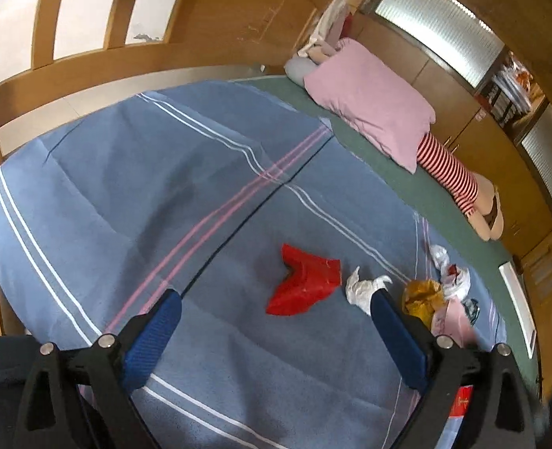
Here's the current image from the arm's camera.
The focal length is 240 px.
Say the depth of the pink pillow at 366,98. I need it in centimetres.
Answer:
about 69.7 cm
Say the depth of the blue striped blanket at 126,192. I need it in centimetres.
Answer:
about 23.2 cm
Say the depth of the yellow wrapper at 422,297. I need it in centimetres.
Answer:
about 25.2 cm
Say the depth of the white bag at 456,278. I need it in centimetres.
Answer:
about 35.8 cm
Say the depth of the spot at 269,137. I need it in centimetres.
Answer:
about 42.9 cm
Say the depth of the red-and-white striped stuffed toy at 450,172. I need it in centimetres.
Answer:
about 82.1 cm
